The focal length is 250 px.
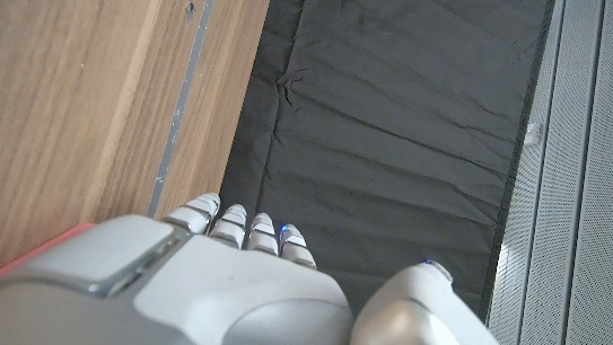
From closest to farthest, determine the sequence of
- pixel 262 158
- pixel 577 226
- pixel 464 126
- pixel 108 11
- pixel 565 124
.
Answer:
pixel 108 11
pixel 262 158
pixel 464 126
pixel 577 226
pixel 565 124

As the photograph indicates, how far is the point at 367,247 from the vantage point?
2.175ft

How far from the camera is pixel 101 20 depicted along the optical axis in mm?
146

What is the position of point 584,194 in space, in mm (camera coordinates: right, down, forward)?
(1349, 101, 1184)

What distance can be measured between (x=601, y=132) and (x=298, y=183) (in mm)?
1560

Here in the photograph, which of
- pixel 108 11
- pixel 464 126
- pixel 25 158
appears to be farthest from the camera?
pixel 464 126

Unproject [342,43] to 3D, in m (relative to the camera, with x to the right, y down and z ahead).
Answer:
(0.098, -0.319, 0.695)

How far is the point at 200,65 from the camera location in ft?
0.934

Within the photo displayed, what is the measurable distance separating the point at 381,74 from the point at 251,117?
0.386m

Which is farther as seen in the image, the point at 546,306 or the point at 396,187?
the point at 546,306

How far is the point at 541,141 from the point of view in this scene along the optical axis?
145.5 centimetres

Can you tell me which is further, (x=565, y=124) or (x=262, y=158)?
(x=565, y=124)

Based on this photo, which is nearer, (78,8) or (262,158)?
(78,8)

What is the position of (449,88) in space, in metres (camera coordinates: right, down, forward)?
(0.437, -0.234, 0.770)

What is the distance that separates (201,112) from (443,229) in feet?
2.346

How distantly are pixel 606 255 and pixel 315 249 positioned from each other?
135.7 cm

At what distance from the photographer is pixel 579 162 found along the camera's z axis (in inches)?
48.81

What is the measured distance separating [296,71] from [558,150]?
1.577 meters

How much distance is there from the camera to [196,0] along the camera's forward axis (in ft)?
0.808

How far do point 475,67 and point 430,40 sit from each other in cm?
17.0

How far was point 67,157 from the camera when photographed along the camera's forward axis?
0.141 m

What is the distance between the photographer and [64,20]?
0.412ft

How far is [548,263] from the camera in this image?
1244mm
